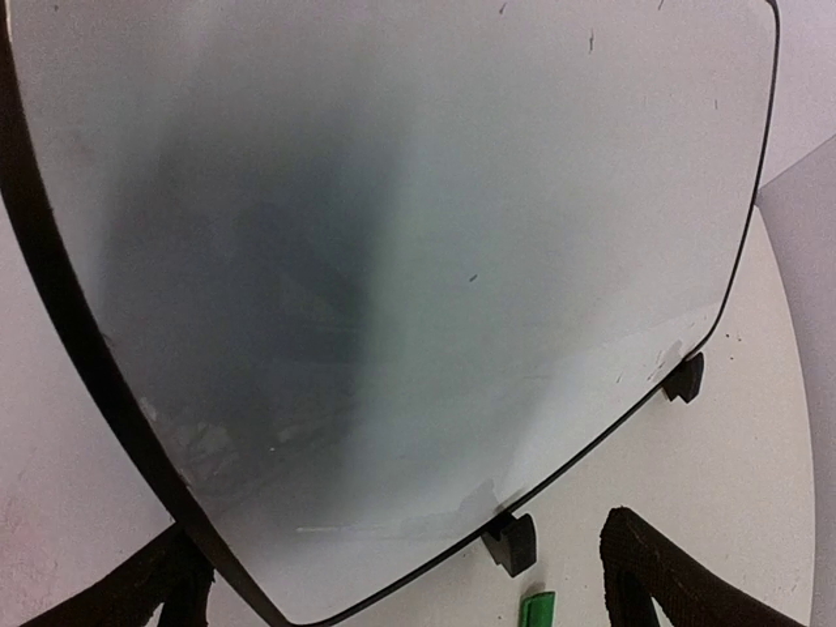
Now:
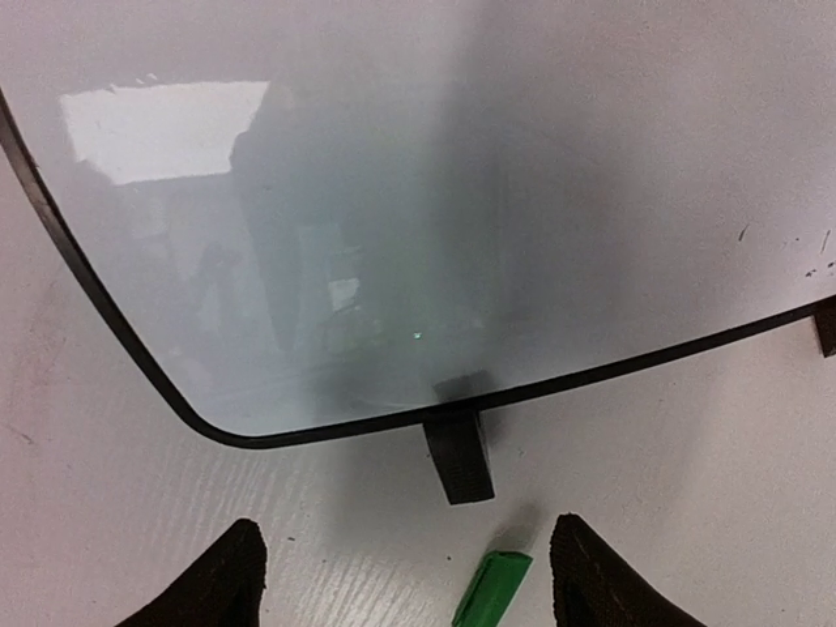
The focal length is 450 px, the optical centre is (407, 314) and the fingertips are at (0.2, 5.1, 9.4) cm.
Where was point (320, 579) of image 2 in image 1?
out of view
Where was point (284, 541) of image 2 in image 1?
out of view
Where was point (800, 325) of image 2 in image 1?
[656, 396]
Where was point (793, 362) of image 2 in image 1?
[656, 415]
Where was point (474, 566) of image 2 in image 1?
[517, 615]
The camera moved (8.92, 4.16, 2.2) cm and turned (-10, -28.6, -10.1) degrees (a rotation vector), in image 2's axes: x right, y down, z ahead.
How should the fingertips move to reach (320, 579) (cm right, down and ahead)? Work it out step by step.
Same point in image 1: out of view, so can't triangulate
Depth by eye ≈ 13.9 cm
Right of the camera ≈ -3.1 cm
Down from the camera ≈ 9.4 cm
Offset = (right, down, depth) - fingertips = (-3.1, 9.4, 13.9) - (0.2, 5.1, 9.4) = (-3.3, 4.3, 4.5) cm
Between the fingers? no
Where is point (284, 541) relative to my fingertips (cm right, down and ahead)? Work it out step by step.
Same point in image 1: out of view, so can't triangulate
Depth by eye ≈ 14.3 cm
Right of the camera ≈ -4.4 cm
Down from the camera ≈ 8.1 cm
Offset = (right, down, depth) - fingertips = (-4.4, 8.1, 14.3) - (0.2, 5.1, 9.4) = (-4.6, 3.0, 4.9) cm
Between the fingers? no
